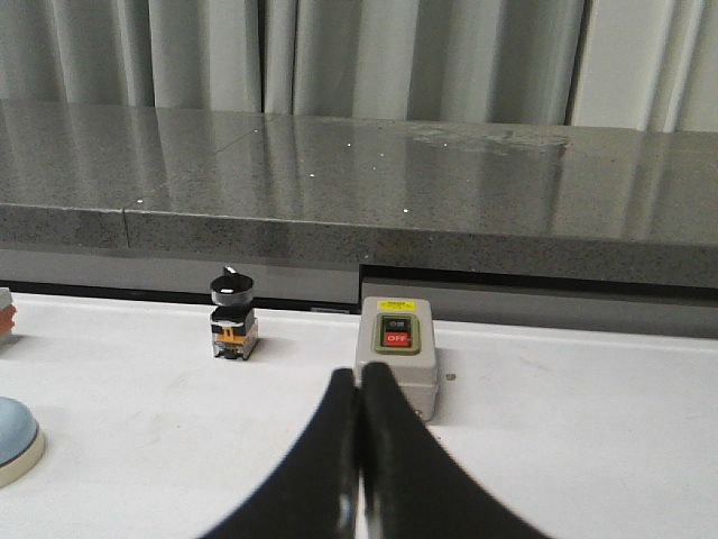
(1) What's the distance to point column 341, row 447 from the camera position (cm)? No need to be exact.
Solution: Point column 341, row 447 sits about 8 centimetres away.
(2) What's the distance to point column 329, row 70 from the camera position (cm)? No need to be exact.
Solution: Point column 329, row 70 sits about 111 centimetres away.
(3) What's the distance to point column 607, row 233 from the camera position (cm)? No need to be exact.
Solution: Point column 607, row 233 sits about 50 centimetres away.
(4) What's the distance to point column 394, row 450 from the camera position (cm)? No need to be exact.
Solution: Point column 394, row 450 sits about 8 centimetres away.
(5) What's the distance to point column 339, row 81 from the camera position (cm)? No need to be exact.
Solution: Point column 339, row 81 sits about 113 centimetres away.
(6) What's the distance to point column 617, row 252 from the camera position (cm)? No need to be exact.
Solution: Point column 617, row 252 sits about 48 centimetres away.
